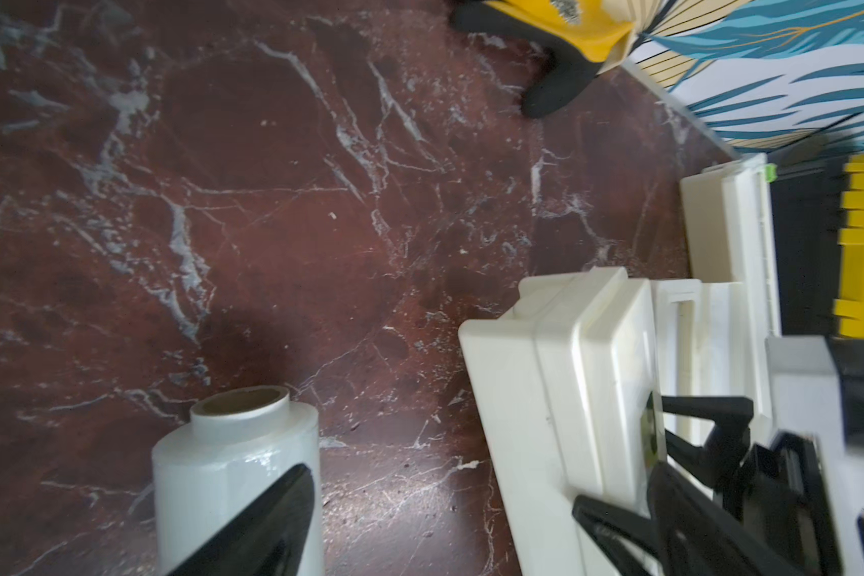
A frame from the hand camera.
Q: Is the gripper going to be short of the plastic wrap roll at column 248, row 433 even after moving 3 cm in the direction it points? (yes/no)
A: Yes.
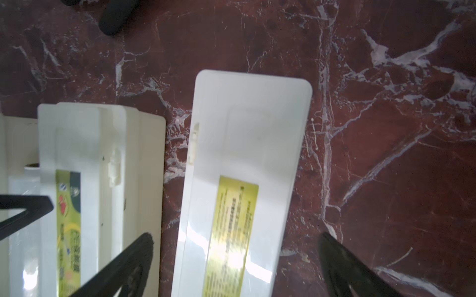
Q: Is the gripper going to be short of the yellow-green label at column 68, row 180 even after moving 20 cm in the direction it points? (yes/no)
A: No.
